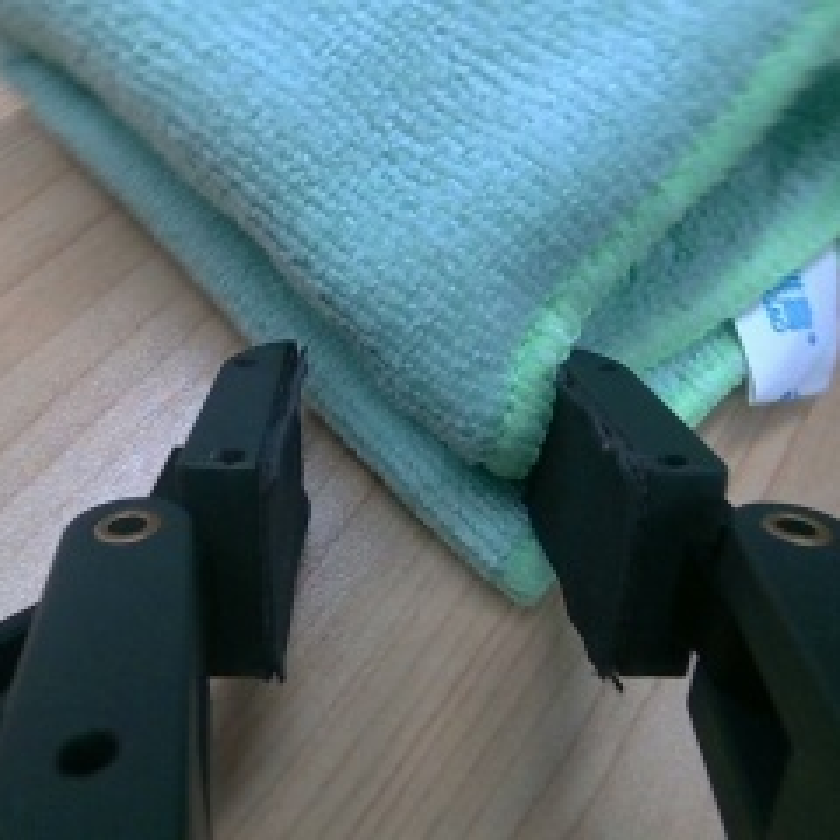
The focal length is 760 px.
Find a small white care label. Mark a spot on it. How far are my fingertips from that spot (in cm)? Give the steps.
Where the fingertips would meet: pixel (439, 434), depth ~ 11.2 cm
Small white care label: pixel (789, 327), depth ~ 10.6 cm
Forward = object depth - fingertip depth = 10.6 - 11.2 = -0.6 cm
Right of the fingertips ~ 4.9 cm
Down from the fingertips ~ -1.5 cm
Distance = sqrt(forward**2 + right**2 + down**2) = sqrt((-0.6)**2 + 4.9**2 + (-1.5)**2) = 5.2 cm
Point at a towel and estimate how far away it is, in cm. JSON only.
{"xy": [460, 187], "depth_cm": 8.7}
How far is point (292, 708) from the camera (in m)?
0.098
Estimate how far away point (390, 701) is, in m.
0.100
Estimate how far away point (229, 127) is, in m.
0.091
